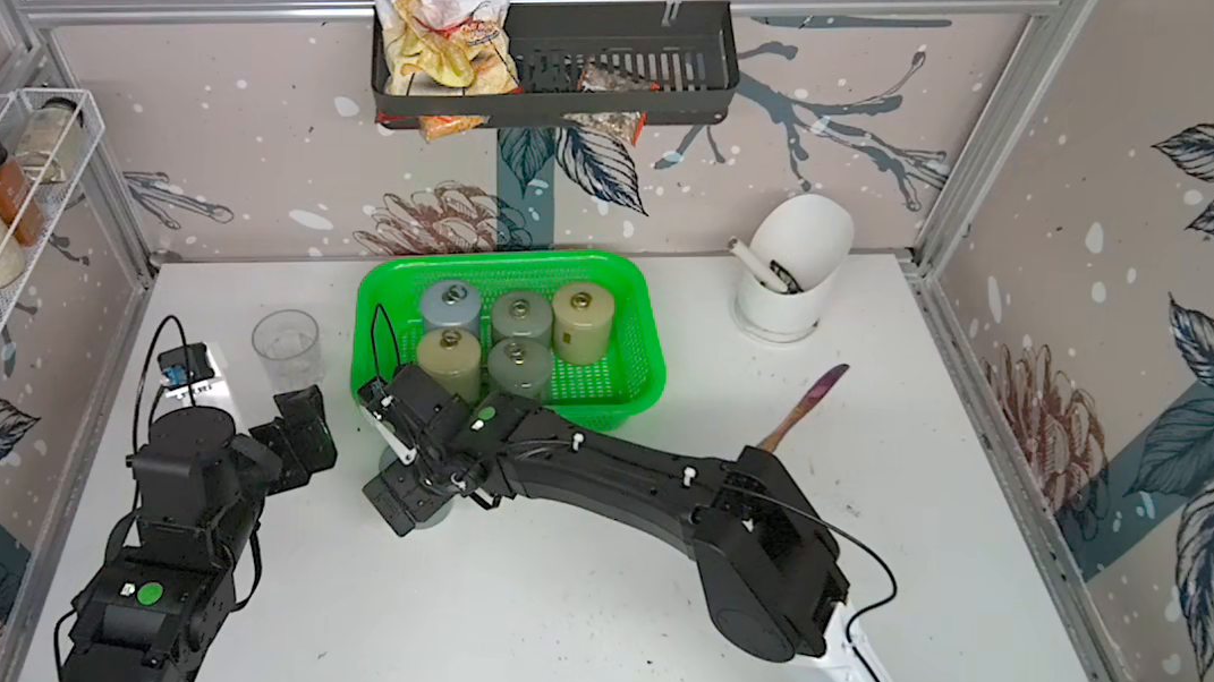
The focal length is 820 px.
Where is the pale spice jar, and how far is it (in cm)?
(44, 130), 87.5 cm
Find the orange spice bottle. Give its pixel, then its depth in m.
(3, 185), 0.763 m
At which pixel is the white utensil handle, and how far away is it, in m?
(765, 274), 1.061 m
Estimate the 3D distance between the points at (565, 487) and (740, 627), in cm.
15.6
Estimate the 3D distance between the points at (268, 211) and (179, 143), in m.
0.155
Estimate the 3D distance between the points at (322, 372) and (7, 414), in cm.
36.4
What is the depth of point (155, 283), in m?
1.220
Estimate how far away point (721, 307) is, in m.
1.173
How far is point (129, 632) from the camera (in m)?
0.511
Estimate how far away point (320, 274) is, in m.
1.257
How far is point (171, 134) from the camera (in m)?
1.115
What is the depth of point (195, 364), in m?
0.639
